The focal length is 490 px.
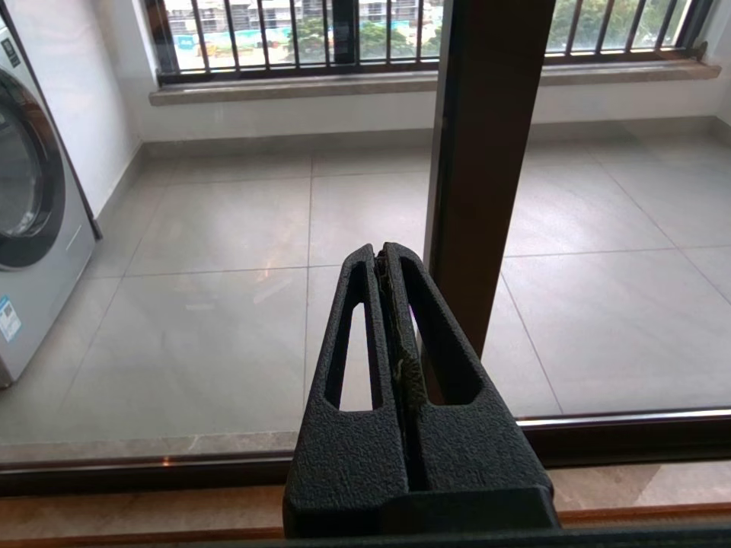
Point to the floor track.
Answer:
(156, 466)

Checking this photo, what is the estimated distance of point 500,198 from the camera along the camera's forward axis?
54.3 centimetres

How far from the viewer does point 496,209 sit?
553 mm

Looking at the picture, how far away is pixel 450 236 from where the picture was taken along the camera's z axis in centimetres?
57.8

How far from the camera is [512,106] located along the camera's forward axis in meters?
0.475

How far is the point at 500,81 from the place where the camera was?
0.460m

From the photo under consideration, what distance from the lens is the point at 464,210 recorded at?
55.4 centimetres

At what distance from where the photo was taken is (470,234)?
0.576m

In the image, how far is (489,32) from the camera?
433 millimetres
